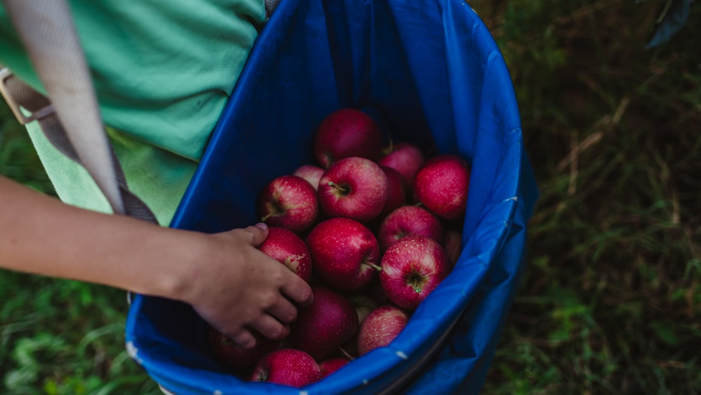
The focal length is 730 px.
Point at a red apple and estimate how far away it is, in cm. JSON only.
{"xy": [343, 254], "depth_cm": 68.3}
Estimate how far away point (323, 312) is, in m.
0.657
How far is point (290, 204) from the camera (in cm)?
72.9
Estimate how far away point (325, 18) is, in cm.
77.6
